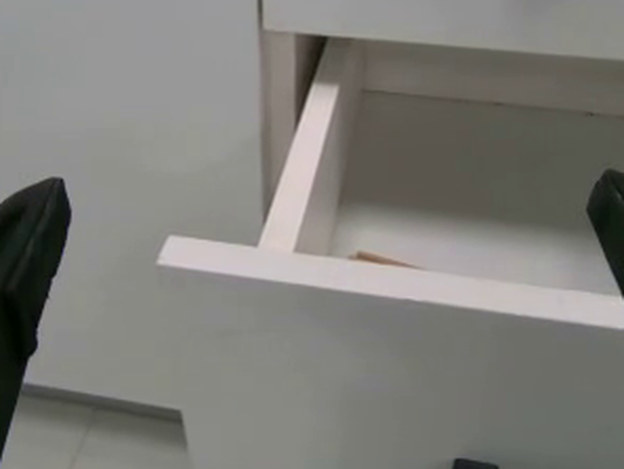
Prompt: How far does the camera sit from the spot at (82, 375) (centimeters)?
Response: Approx. 67.8 centimeters.

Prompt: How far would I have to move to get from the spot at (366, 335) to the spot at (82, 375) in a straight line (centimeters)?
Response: Approx. 47.9 centimeters.

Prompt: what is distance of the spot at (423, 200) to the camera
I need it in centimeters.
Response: Approx. 57.3 centimeters.

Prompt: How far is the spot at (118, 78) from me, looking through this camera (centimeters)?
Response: Approx. 45.8 centimeters.

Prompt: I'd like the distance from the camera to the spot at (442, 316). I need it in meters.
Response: Approx. 0.268 meters.

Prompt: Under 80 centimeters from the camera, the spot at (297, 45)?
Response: Yes.

